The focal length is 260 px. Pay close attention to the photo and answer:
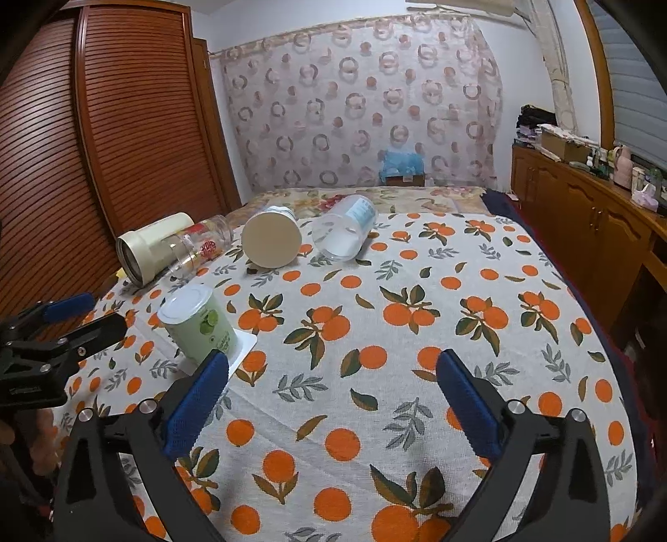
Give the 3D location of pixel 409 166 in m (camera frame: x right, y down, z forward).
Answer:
(0.597, -0.891, 1.801)

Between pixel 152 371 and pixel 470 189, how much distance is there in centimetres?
154.5

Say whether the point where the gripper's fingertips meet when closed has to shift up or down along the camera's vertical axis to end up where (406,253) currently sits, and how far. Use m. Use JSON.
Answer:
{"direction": "up", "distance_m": 0.069}

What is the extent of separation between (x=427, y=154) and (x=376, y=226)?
1856mm

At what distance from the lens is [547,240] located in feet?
3.994

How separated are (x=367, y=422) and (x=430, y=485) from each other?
0.058 meters

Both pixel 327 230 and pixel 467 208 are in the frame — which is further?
pixel 467 208

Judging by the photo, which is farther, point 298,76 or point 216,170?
point 298,76

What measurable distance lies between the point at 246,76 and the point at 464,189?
199.7 centimetres

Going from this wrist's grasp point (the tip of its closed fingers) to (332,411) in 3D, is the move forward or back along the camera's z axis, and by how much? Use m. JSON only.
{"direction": "forward", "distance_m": 0.022}

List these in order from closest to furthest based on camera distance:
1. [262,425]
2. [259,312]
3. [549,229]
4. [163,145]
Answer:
[262,425], [259,312], [163,145], [549,229]

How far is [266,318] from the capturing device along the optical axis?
23.6 cm

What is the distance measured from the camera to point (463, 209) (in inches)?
40.87

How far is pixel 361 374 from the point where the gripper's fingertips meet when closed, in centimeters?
5.5

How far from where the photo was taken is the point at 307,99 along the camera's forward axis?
67.30 inches

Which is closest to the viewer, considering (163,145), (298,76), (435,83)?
(163,145)

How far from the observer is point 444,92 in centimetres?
143.9

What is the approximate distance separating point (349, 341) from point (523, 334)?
0.149 meters

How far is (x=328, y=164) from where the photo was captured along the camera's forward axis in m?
2.032

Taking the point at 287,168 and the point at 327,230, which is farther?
the point at 287,168

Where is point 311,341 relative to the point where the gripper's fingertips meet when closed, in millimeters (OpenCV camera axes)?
(-18, 13, 76)

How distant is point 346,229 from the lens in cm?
27.4

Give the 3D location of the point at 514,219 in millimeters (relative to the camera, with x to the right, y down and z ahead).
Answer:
(793, -270, 894)

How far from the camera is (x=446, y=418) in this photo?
13.2cm

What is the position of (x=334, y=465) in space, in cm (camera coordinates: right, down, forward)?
(0.1, 10.6, 12.1)

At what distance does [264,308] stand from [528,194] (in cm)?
206.3

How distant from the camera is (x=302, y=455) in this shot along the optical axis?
12.9 cm
